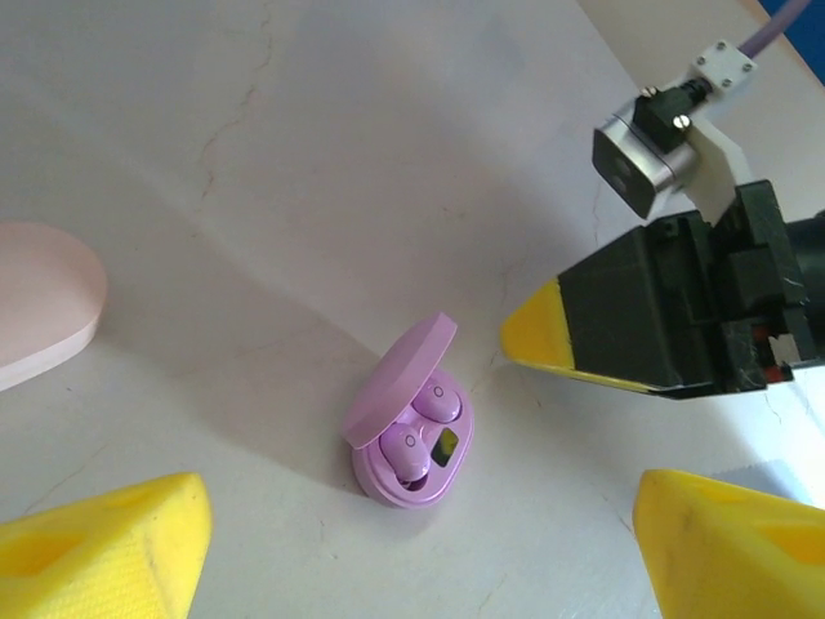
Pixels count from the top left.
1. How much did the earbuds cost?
The photo gives no indication of what the earbuds cost, so I can't tell.
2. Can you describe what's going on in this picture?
A light purple charging case sits open on a pale, faintly veined surface, with two matching earbuds inside. A rounded pale pink object is partly visible at the left edge, and a black gripper with a yellow tip and a small camera-like device mounted on it reaches in from the right. Two more yellow fingertips show at the bottom corners.
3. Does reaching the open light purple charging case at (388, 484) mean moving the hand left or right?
Left.
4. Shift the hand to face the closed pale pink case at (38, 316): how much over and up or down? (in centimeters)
Left: 10.2 cm, then up: 1.2 cm.
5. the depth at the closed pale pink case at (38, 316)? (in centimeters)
Roughly 13.3 cm.
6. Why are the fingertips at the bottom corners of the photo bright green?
They aren't green; the fingertips at the bottom corners are yellow.
